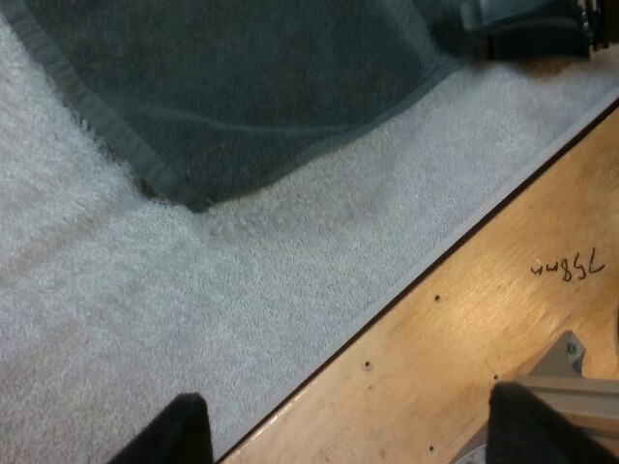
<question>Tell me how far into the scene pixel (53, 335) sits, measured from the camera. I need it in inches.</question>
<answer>It's roughly 12.0 in from the lens.</answer>
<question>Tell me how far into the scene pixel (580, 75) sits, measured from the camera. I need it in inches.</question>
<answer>It's roughly 17.8 in from the lens.</answer>
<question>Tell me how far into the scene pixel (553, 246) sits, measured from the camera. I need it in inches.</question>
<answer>It's roughly 16.7 in from the lens.</answer>
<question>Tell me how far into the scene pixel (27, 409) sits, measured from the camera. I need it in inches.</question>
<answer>It's roughly 11.7 in from the lens.</answer>
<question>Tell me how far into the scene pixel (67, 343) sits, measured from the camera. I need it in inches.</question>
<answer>It's roughly 12.0 in from the lens.</answer>
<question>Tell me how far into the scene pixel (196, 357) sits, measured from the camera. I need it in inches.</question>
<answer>It's roughly 12.9 in from the lens.</answer>
